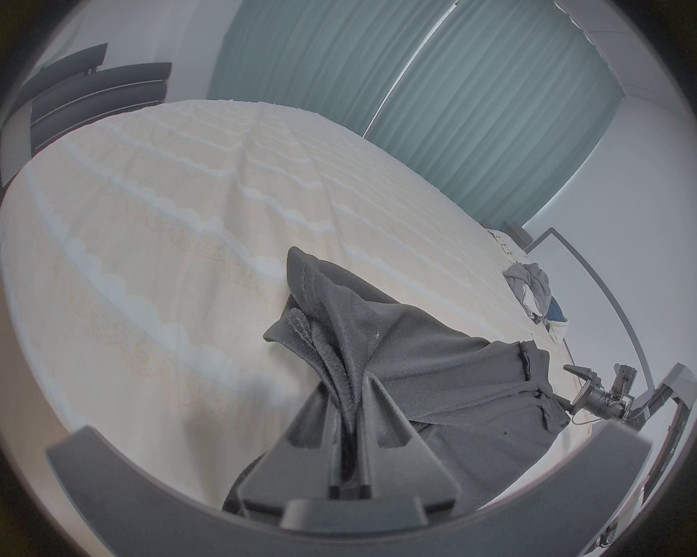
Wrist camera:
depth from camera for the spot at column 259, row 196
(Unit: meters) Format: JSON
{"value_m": 0.170}

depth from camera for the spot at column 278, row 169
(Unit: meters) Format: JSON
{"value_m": 0.222}

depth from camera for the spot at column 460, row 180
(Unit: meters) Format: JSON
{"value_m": 1.333}

